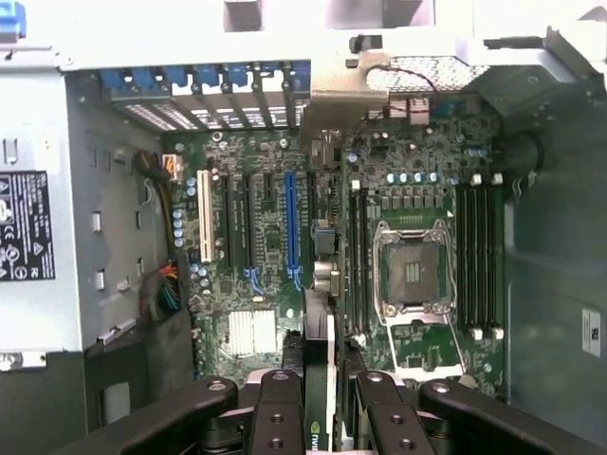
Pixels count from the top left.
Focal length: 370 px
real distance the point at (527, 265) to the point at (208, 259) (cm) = 29.0
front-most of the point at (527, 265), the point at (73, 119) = point at (73, 119)
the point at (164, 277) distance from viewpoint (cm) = 31.9
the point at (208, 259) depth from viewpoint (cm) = 34.9
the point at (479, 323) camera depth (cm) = 36.2
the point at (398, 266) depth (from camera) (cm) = 36.3
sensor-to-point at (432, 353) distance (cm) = 36.9
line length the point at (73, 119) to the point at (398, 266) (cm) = 28.9
